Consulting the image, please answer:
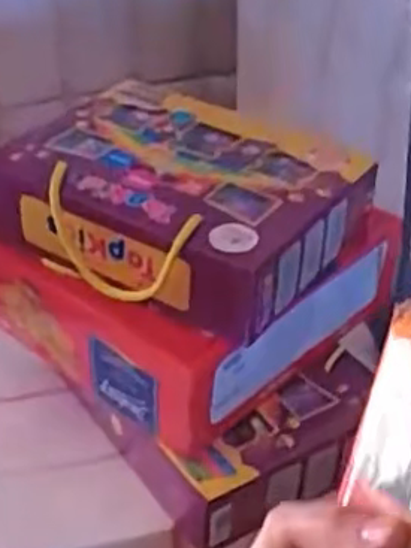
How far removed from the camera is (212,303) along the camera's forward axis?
1.983 feet

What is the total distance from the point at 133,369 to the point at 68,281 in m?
0.089

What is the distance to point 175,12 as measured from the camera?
1.249 m

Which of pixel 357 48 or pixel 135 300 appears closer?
pixel 135 300

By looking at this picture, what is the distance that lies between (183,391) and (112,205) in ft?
0.477

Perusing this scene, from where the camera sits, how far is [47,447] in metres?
0.733

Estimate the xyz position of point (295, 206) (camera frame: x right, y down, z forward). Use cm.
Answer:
(6.3, -4.7, 63.2)

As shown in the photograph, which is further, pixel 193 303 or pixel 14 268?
pixel 14 268

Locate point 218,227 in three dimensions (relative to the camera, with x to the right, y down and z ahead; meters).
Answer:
(0.009, -0.031, 0.604)

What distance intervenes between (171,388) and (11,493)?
168 millimetres

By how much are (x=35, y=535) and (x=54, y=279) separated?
0.196 meters

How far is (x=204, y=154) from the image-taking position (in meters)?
0.695

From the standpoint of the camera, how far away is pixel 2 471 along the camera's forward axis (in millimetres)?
720

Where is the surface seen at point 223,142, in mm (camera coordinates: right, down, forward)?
(14, -104, 707)

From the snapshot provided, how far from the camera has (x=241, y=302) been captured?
592 millimetres

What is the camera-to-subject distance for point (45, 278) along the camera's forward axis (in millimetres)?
677

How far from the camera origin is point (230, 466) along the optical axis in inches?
25.44

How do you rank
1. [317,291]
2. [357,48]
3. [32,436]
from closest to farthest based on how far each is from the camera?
[317,291] → [32,436] → [357,48]

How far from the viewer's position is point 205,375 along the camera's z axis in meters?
0.636

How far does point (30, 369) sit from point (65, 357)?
107mm

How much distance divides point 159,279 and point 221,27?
0.700 metres

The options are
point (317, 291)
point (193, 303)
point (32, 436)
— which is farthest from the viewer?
point (32, 436)

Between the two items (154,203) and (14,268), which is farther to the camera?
(14,268)
